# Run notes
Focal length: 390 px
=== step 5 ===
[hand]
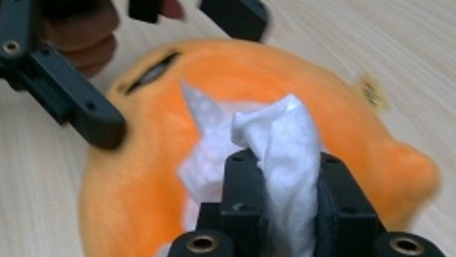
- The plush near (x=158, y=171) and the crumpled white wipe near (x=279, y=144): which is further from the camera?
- The plush
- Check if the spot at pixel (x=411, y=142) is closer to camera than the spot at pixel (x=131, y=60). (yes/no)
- Yes
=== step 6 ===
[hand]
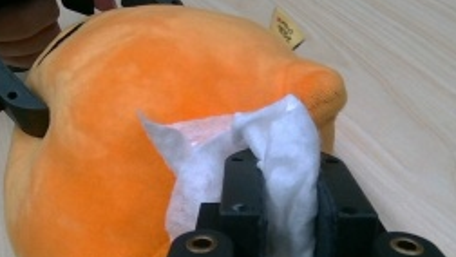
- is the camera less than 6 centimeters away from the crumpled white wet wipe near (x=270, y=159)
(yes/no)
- No
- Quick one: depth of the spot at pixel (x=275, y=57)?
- 12.9 centimeters
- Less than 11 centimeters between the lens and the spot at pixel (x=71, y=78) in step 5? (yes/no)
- No
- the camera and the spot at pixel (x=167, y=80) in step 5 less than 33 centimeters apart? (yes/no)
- Yes
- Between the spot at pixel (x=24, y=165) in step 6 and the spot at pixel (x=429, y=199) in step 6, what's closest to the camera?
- The spot at pixel (x=24, y=165) in step 6
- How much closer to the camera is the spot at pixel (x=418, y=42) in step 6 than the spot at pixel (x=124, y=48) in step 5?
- 7.8 centimeters
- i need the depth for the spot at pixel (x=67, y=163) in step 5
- 24.9 centimeters
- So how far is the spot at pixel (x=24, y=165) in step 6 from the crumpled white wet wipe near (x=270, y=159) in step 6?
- 9.6 centimeters
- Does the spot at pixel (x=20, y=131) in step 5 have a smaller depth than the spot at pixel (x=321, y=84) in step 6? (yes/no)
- No
